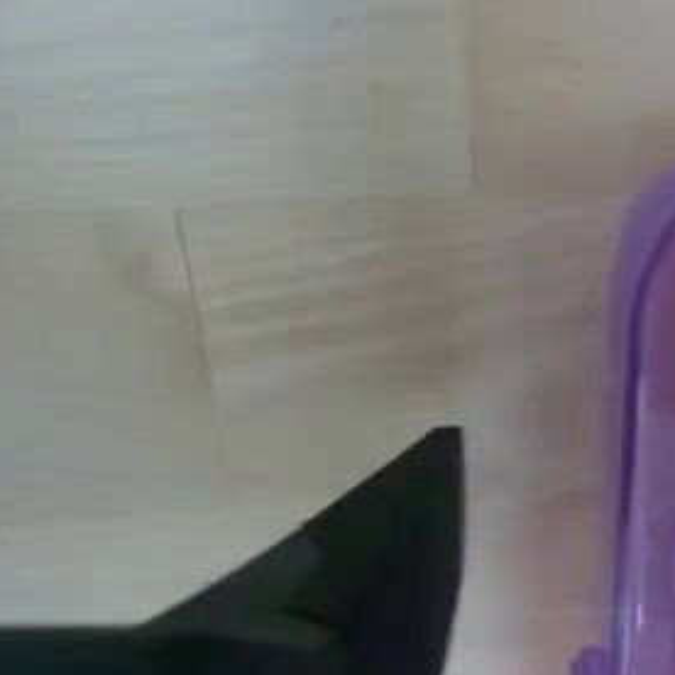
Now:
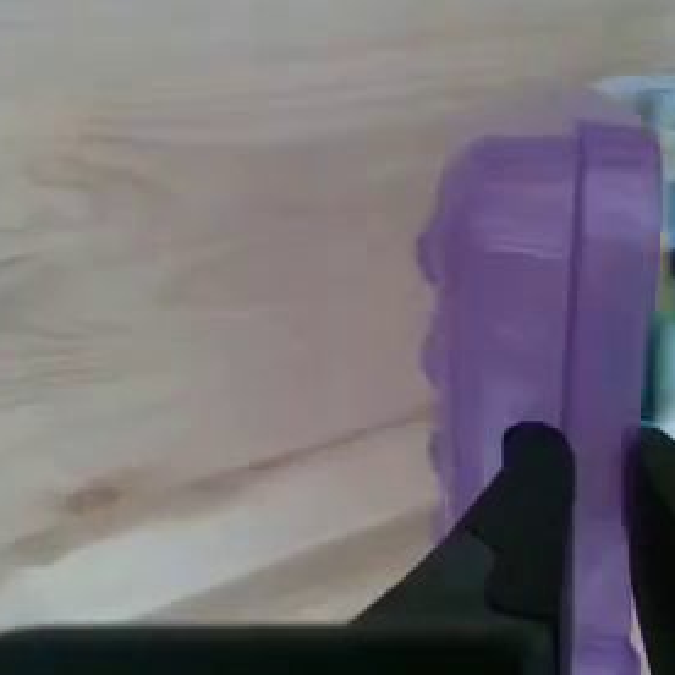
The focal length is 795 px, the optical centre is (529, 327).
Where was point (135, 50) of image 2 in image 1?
out of view
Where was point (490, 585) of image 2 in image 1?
on the gripper
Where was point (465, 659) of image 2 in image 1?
on the gripper
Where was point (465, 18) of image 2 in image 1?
out of view
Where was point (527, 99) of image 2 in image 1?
out of view
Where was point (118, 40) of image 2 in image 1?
out of view
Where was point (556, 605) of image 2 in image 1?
on the gripper
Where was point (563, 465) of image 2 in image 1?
on the gripper
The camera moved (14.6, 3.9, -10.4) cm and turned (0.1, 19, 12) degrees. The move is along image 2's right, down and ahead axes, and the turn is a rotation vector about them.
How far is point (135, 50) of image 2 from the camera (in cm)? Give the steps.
In image 1: out of view, so can't triangulate
Estimated depth ≈ 23.5 cm
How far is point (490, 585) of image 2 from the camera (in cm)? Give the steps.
In image 1: it moves with the camera, so can't triangulate
Estimated depth ≈ 6.4 cm
